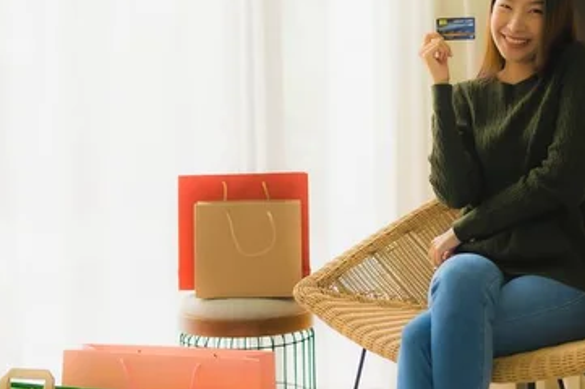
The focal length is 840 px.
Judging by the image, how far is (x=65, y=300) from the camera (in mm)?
2544

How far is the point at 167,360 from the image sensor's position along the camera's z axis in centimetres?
175

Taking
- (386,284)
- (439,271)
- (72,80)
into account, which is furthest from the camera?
(72,80)

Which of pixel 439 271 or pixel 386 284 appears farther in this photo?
pixel 386 284

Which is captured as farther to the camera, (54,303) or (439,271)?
(54,303)

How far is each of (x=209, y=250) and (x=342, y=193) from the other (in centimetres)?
71

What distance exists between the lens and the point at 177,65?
2565mm

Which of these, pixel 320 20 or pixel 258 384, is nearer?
pixel 258 384

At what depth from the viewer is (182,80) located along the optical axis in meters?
2.57

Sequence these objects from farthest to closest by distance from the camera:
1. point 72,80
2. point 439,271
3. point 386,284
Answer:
point 72,80, point 386,284, point 439,271

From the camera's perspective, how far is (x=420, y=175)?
2.52m

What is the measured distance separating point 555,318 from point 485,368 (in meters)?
0.19

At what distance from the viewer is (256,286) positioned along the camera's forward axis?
205cm

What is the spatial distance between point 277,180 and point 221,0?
72cm

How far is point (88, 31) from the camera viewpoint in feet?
8.26

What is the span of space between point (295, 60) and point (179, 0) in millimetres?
402

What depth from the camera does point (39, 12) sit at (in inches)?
97.8

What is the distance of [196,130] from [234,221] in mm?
596

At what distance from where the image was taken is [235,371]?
1683mm

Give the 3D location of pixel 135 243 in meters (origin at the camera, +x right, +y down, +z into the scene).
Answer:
(-0.47, 0.15, 2.58)

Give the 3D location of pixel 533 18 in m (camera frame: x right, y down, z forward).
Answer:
(0.50, -0.36, 1.68)

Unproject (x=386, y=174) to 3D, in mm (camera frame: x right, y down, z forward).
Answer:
(288, -62, 2552)

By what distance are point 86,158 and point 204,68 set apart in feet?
1.46
